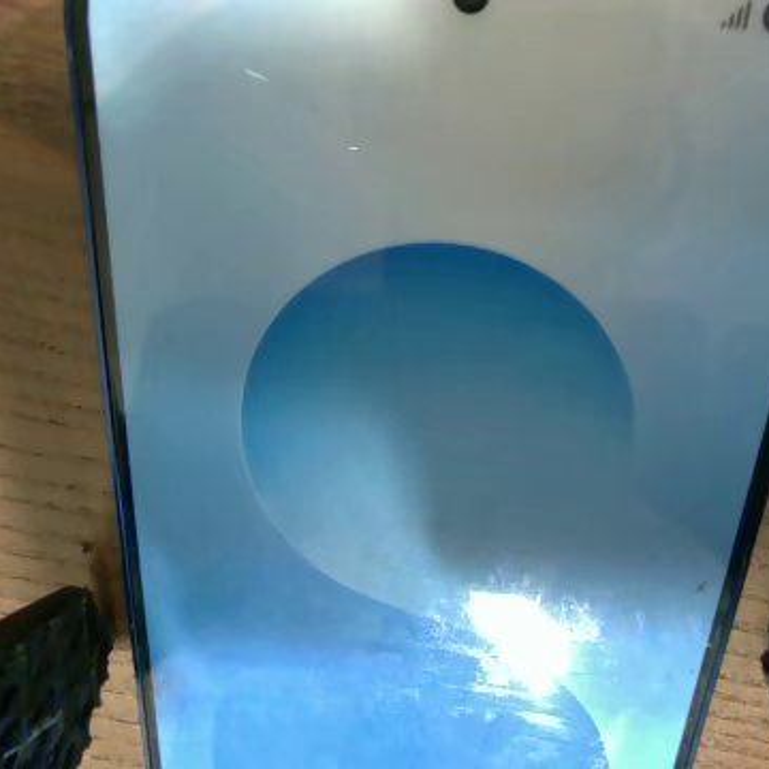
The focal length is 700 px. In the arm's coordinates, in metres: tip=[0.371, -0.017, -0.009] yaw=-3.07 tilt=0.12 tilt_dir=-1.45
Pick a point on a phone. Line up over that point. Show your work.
Phone: pixel (466, 212)
Where the gripper would land: (438, 630)
Offset right in the image ≈ 0.002 m
Offset up in the image ≈ 0.056 m
Image right, in the arm's axes = (cos(yaw), sin(yaw)) = (cos(-3.07), sin(-3.07)) = (-0.997, -0.072)
Image up, in the arm's axes = (-sin(yaw), cos(yaw)) = (0.072, -0.997)
Move = offset right × image right + offset up × image up = 0.002 × (-0.997, -0.072) + 0.056 × (0.072, -0.997) = (0.002, -0.056) m
Goal = tip + move = (0.371, -0.017) + (0.002, -0.056) = (0.373, -0.073) m
Distance to move = √(0.002² + (-0.056)²) = 0.056 m
Already lined up (within 0.02 m)? 0.056 ≥ 0.02, so no
